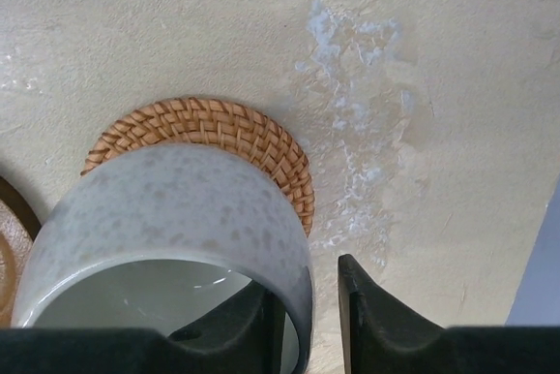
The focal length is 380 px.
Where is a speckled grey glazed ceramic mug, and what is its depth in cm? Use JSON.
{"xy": [166, 230], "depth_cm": 9.3}
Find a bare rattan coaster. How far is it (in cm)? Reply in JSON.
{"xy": [228, 126], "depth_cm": 16.5}
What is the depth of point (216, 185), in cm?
10.8
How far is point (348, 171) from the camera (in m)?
0.195
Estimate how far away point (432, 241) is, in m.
0.229
